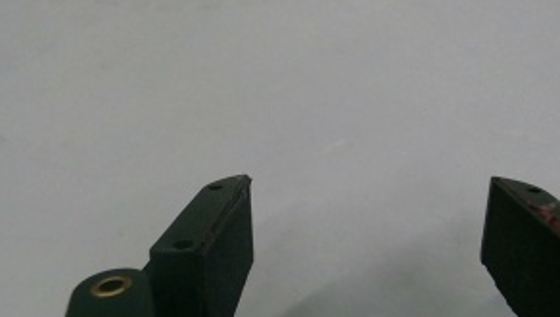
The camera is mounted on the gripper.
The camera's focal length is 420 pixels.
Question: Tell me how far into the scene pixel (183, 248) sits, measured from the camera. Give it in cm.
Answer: 7.0 centimetres

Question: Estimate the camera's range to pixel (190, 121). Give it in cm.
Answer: 18.4 centimetres

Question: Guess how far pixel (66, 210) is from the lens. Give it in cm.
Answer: 16.4 centimetres

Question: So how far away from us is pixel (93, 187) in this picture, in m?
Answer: 0.169 metres

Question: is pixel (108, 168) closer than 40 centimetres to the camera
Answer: yep

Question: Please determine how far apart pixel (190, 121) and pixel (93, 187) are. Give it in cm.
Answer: 4.6 centimetres

